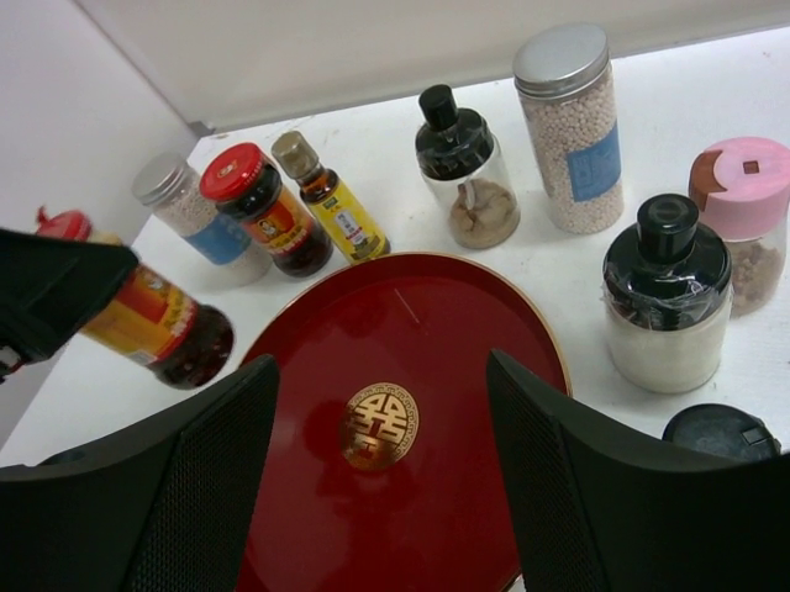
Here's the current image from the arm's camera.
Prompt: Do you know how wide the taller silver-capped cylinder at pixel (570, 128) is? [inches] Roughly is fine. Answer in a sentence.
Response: Edge to edge, the taller silver-capped cylinder at pixel (570, 128) spans 2 in.

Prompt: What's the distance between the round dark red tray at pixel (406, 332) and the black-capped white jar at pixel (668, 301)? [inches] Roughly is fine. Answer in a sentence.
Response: The Euclidean distance from the round dark red tray at pixel (406, 332) to the black-capped white jar at pixel (668, 301) measures 9 in.

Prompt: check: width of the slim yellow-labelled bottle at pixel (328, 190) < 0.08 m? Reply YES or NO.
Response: YES

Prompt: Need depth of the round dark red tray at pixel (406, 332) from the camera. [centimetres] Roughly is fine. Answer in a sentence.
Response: From the lens, the round dark red tray at pixel (406, 332) is about 42 cm away.

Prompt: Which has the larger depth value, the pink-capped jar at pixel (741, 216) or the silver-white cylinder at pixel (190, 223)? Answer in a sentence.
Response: In terms of distance to the camera, between the pink-capped jar at pixel (741, 216) and the silver-white cylinder at pixel (190, 223) the larger belongs to the silver-white cylinder.

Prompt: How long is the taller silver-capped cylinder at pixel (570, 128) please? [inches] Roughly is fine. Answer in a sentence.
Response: Physically, the taller silver-capped cylinder at pixel (570, 128) is about 6 in in length.

